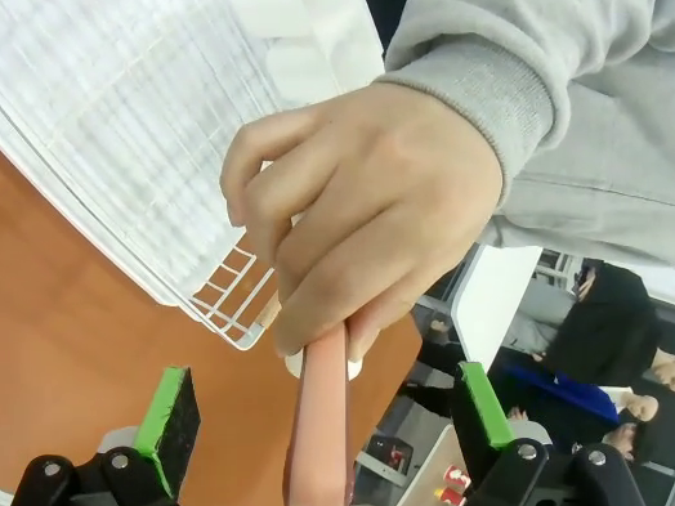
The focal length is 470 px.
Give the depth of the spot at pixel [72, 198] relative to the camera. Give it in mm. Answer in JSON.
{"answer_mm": 376}
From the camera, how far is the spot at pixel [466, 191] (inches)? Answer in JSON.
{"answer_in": 7.4}
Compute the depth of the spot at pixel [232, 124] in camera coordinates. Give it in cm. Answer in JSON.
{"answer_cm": 49.7}
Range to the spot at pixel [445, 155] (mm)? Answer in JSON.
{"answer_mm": 186}
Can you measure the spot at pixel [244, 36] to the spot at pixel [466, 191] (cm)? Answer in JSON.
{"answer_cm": 38.8}
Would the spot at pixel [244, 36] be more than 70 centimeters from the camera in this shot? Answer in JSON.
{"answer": false}
